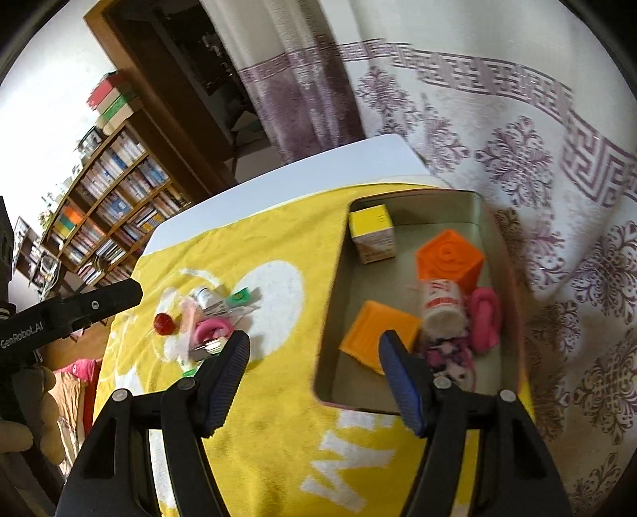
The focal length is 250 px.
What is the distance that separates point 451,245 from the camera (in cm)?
21.8

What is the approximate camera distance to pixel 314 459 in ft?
0.633

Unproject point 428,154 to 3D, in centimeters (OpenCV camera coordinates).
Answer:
(19.3, -19.6, 34.3)

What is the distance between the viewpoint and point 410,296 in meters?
0.262

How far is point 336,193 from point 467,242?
256 millimetres

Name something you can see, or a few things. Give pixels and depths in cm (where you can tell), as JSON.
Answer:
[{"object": "patterned curtain", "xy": [518, 151]}, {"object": "yellow towel", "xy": [279, 438], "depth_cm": 21.9}, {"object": "orange cube", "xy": [450, 259], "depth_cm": 21.1}, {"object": "orange ribbed block", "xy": [378, 334]}, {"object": "yellow box", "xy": [372, 233], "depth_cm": 26.5}, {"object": "container", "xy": [414, 199], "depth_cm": 28.2}]

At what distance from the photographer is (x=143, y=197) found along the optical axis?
52.31 inches

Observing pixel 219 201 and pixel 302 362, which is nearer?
pixel 302 362

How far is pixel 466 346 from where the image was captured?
0.180 meters

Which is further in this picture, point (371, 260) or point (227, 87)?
point (227, 87)

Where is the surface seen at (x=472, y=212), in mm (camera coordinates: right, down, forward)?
(205, -77, 261)

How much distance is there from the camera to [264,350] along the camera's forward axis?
29.3 cm

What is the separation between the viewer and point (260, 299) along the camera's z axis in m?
0.343

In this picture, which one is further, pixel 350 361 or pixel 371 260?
pixel 371 260

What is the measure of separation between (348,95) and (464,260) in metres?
0.561

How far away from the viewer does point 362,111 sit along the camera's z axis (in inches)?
21.13

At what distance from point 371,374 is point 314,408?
6.9cm

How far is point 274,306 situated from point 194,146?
1.517 m
